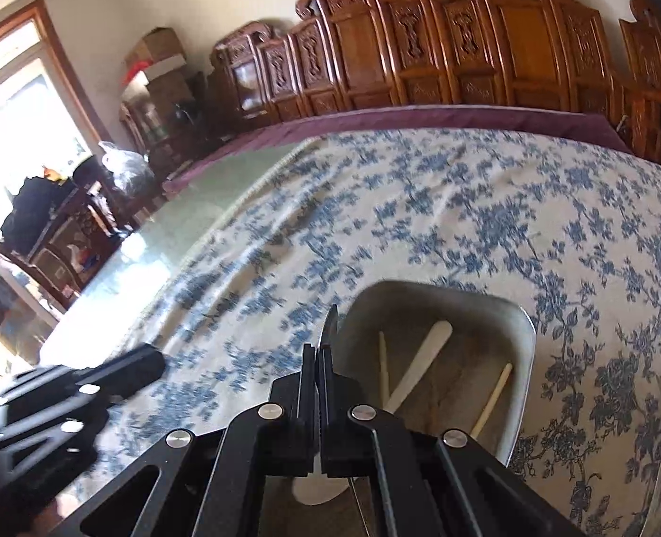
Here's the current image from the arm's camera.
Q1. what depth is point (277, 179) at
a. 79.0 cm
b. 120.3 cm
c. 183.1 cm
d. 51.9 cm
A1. d

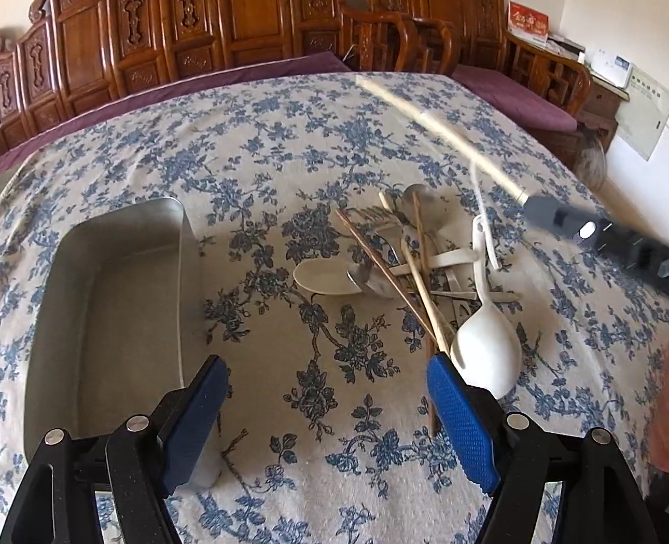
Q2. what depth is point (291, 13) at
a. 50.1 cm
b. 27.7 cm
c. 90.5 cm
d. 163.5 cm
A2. c

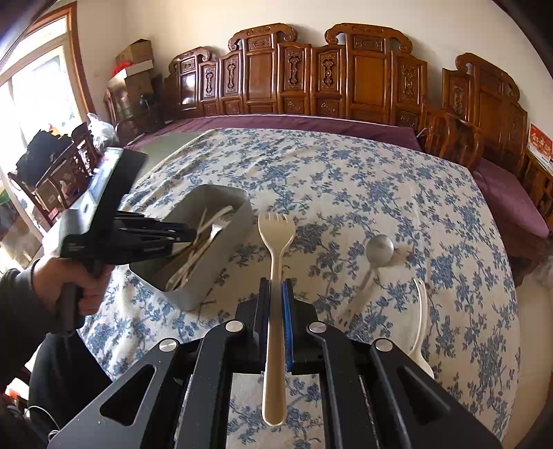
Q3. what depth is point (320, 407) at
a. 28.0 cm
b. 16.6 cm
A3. b

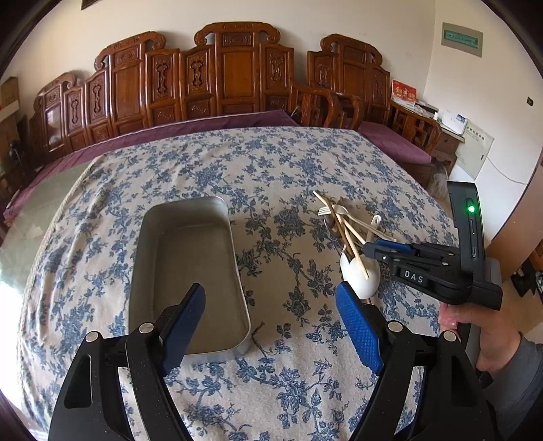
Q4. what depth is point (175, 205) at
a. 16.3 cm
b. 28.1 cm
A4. b

